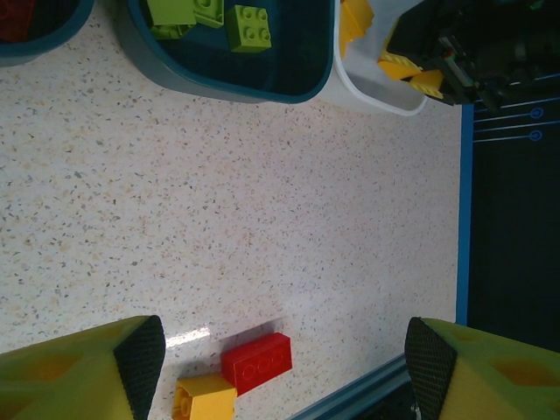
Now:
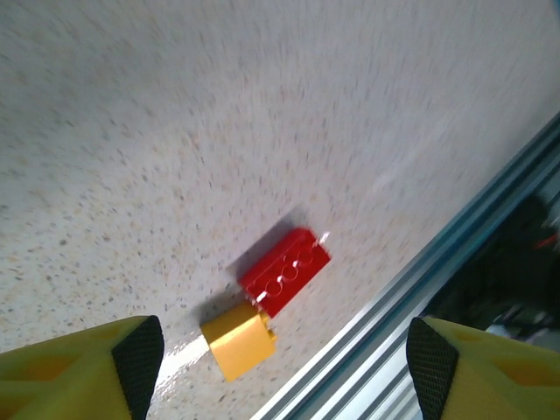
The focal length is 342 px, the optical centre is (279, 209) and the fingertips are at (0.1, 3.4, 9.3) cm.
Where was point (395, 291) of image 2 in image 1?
[308, 416]
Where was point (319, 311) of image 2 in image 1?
[257, 407]
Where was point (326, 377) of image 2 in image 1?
out of view
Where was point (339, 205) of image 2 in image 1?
[305, 330]
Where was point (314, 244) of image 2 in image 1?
[287, 350]
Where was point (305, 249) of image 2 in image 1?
[280, 352]
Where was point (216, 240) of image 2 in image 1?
[225, 315]
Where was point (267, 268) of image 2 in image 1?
[253, 354]
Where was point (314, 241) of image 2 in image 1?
[288, 348]
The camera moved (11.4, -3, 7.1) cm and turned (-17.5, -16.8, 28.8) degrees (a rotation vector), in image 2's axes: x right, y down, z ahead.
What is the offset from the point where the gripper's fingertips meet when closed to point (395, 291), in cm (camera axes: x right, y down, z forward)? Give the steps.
Same point in image 1: (308, 416)
Lens distortion: small
Without the rotation = (308, 416) rotated by (17.5, 16.8, -28.8) degrees = (474, 247)
Disparity in x = 474 - 395 = 79 px
Pixels from centre = 474 - 279 = 195 px
Depth = (focal length · move right - pixels from centre · move ahead) / disparity = (342 · 11.4 - 195 · 7.1) / 79 = (3898.8 - 1384.5) / 79 = 2514.3 / 79 = 31.8 cm
Right of the camera = (x - centre x) · depth / focal length = (395 - 279) · 31.8 / 342 = 10.8 cm
Down from the camera = (y - centre y) · depth / focal length = (291 - 209) · 31.8 / 342 = 7.6 cm
From the fingertips = (right, down, depth) - fingertips = (10.8, 7.6, 31.8) - (0.1, 3.4, 9.3) = (10.7, 4.2, 22.5) cm
Would closing now pinch that exact spot? no
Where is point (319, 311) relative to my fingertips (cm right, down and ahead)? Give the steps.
Same point in image 1: (257, 407)
Lens distortion: small
Without the rotation = (257, 407) rotated by (17.5, 16.8, -28.8) degrees = (421, 259)
Disparity in x = 421 - 319 = 102 px
Pixels from centre = 421 - 279 = 142 px
Depth = (focal length · move right - pixels from centre · move ahead) / disparity = (342 · 11.4 - 142 · 7.1) / 102 = (3898.8 - 1008.2) / 102 = 2890.6 / 102 = 28.3 cm
Right of the camera = (x - centre x) · depth / focal length = (319 - 279) · 28.3 / 342 = 3.3 cm
Down from the camera = (y - centre y) · depth / focal length = (311 - 209) · 28.3 / 342 = 8.4 cm
From the fingertips = (right, down, depth) - fingertips = (3.3, 8.4, 28.3) - (0.1, 3.4, 9.3) = (3.2, 5.0, 19.0) cm
Would closing now pinch that exact spot? no
